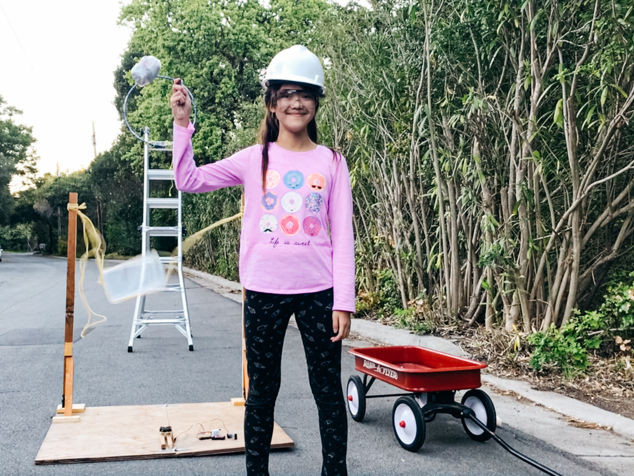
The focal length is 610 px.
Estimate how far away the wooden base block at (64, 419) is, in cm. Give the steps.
Edge pixels: (52, 419), (80, 418)
Physical span ~ 18.5 cm
Span in pixels = sqrt((80 - 52)**2 + (419 - 418)**2) = 28 px
Depth = focal length * physical span / span in pixels = 610 * 18.5 / 28 = 403.0 cm
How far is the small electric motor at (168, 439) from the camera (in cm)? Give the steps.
Edge pixels: (166, 426), (168, 449)
Physical span ~ 14.0 cm
Span in pixels = sqrt((168 - 166)**2 + (449 - 426)**2) = 23 px
Depth = focal length * physical span / span in pixels = 610 * 14.0 / 23 = 371.3 cm
